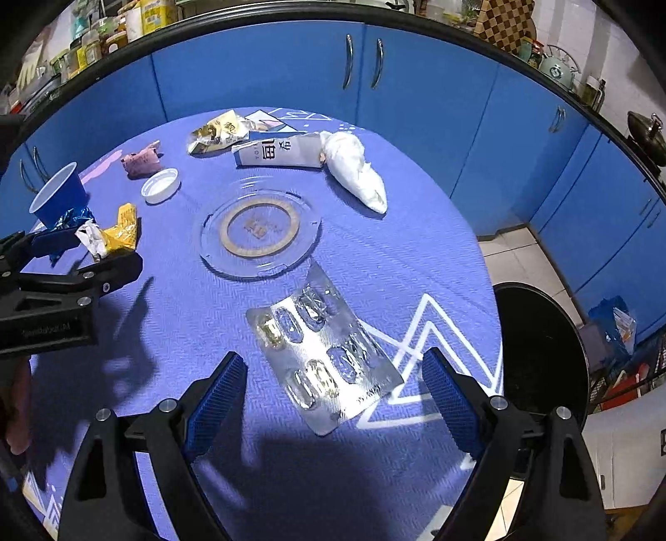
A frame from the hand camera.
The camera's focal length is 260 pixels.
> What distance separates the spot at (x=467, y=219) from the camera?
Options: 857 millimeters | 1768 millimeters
857 millimeters
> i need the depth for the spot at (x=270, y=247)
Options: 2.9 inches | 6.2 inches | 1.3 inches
6.2 inches
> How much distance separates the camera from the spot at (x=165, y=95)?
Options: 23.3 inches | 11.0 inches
11.0 inches
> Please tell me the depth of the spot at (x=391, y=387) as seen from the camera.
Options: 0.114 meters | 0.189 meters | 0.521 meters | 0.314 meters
0.114 meters
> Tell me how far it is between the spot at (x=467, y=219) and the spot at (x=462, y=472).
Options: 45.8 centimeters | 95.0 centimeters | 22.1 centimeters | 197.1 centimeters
95.0 centimeters
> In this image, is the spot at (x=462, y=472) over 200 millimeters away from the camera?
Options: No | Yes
No
